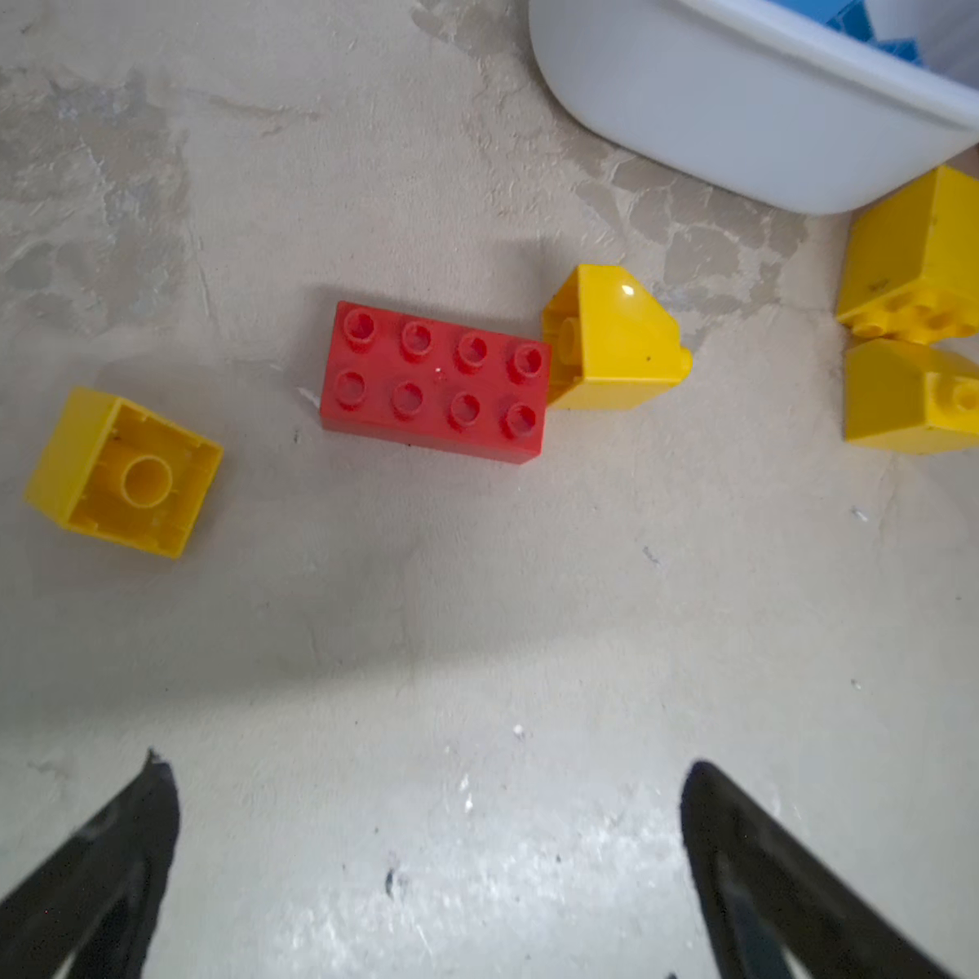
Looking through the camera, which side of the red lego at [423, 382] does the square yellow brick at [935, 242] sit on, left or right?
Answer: Right.
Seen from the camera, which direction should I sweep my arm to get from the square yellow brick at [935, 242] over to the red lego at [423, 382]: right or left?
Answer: Left.
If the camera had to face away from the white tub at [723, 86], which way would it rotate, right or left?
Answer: Left.
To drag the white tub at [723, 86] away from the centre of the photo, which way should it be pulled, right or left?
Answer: Right.
